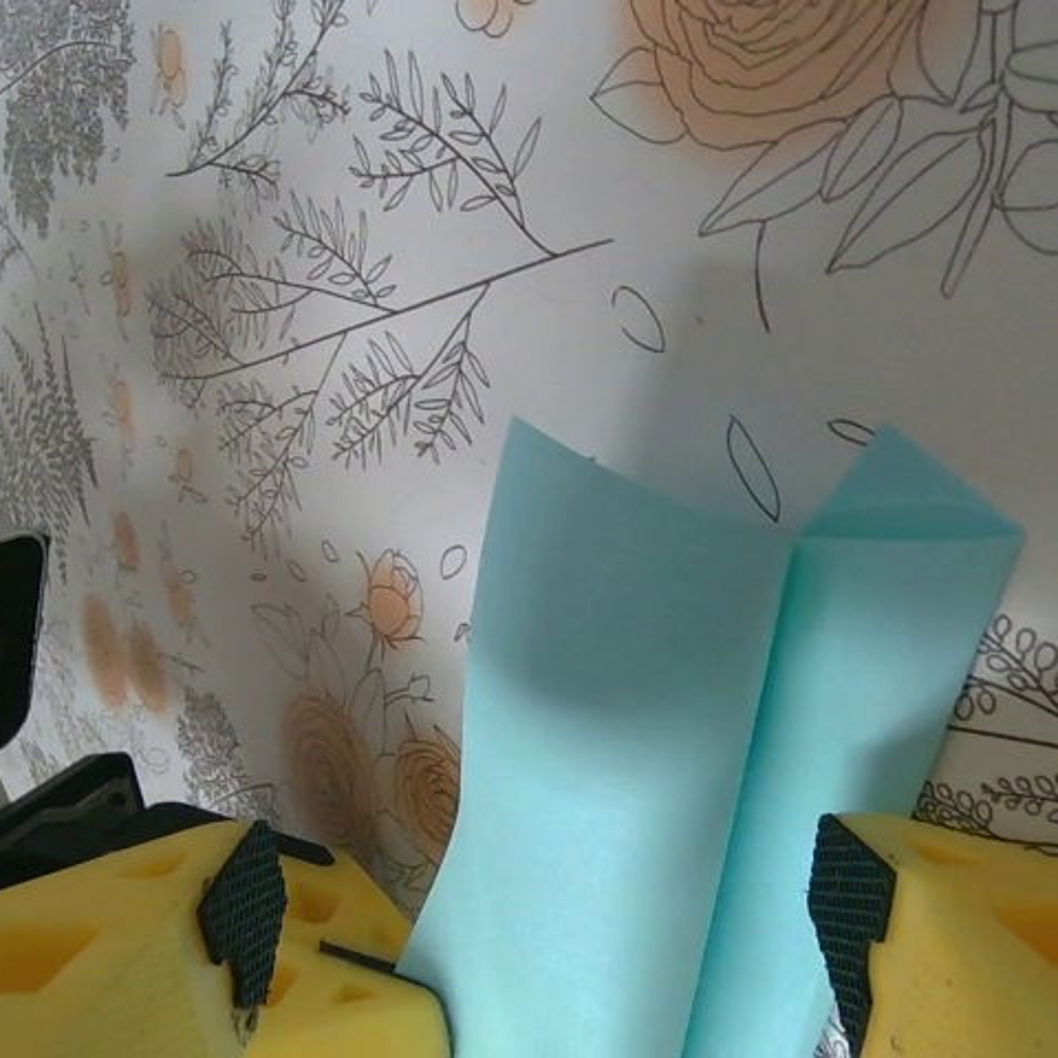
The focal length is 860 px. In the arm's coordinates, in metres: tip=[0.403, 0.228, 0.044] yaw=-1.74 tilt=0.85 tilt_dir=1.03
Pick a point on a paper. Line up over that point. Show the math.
Paper: pixel (708, 728)
Spot straight below the gripper: (622, 817)
Gap right in the picture: about 0.009 m
Gap up in the picture: about 0.013 m
Picture right, in the arm's axes = (cos(yaw), sin(yaw)) = (cos(-1.74), sin(-1.74)) = (-0.168, -0.986)
Picture up, in the arm's axes = (-sin(yaw), cos(yaw)) = (0.986, -0.168)
Move = gap right * picture right + gap up * picture up = 0.009 * (-0.168, -0.986) + 0.013 * (0.986, -0.168) = (0.011, -0.011) m
Goal = tip + move = (0.403, 0.228) + (0.011, -0.011) = (0.414, 0.217) m
Distance to move = sqrt(0.011^2 + (-0.011)^2) = 0.016 m
Lined up before the move (within 0.02 m)? 0.016 < 0.02, so yes
